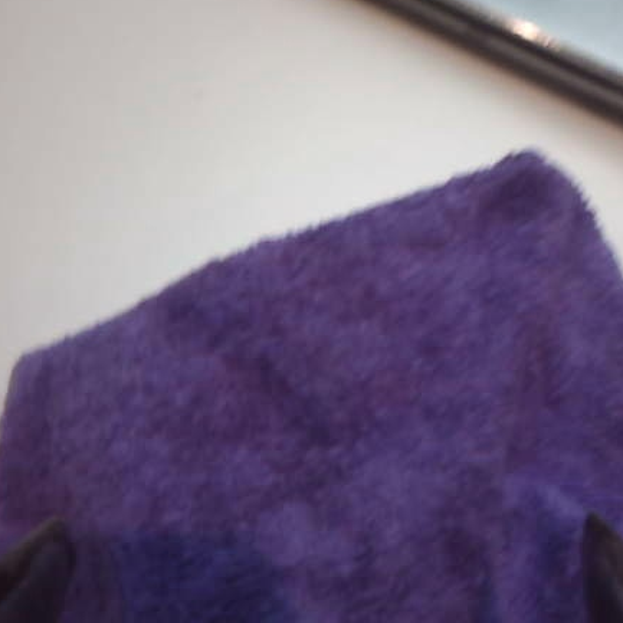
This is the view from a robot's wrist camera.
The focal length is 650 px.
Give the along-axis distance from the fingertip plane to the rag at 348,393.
4.2 cm
